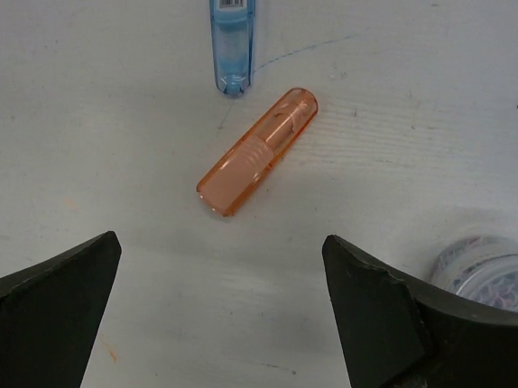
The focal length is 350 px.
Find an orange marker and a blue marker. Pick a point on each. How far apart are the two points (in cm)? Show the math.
Orange marker: at (237, 174), depth ~ 19.9 cm
Blue marker: at (231, 0), depth ~ 19.1 cm
Gap in the image plane ~ 9.4 cm
Depth gap = 19.9 - 19.1 = 0.8 cm
Distance = sqrt(gap in the image plane**2 + depth gap**2) = sqrt(9.4**2 + 0.8**2) = 9.4 cm
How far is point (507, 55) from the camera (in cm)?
18.3
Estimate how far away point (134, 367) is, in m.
0.235
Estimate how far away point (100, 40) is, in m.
0.220
